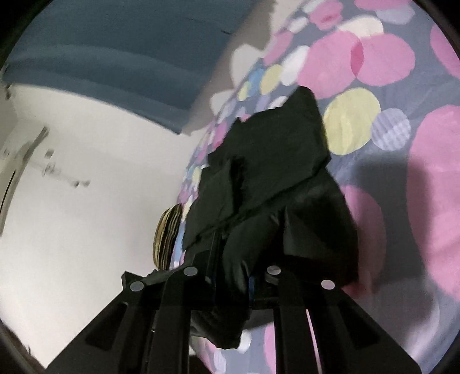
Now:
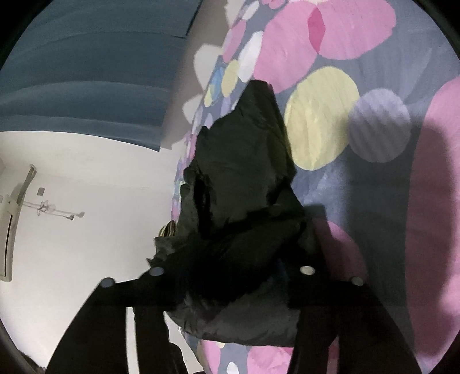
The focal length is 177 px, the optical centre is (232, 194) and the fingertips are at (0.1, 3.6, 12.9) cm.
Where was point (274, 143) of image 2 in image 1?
[317, 134]
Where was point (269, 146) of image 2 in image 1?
[314, 134]
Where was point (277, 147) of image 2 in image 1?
[319, 136]
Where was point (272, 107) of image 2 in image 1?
[316, 109]
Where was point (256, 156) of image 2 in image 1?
[301, 140]
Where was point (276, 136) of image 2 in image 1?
[318, 129]
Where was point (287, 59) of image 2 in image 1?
[329, 75]
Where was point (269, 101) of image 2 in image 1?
[313, 104]
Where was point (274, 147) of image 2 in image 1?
[317, 136]
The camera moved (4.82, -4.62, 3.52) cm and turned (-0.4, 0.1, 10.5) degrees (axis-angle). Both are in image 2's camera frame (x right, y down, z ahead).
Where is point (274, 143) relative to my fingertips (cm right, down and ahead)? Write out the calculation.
Match in image 1: (317, 134)
Lens distortion: too large to triangulate
Estimated depth ≈ 14.9 cm
Right of the camera ≈ 3.7 cm
Down from the camera ≈ -4.5 cm
Offset = (right, down, depth) − fingertips = (3.7, -4.5, 14.9) − (0.1, 3.6, 12.9) = (3.6, -8.1, 2.0) cm
Would the fingertips close on that exact spot? no
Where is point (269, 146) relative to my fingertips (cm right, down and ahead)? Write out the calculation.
Match in image 1: (314, 134)
Lens distortion: too large to triangulate
Estimated depth ≈ 14.9 cm
Right of the camera ≈ 3.2 cm
Down from the camera ≈ -4.2 cm
Offset = (right, down, depth) − fingertips = (3.2, -4.2, 14.9) − (0.1, 3.6, 12.9) = (3.1, -7.8, 2.0) cm
Would the fingertips close on that exact spot? no
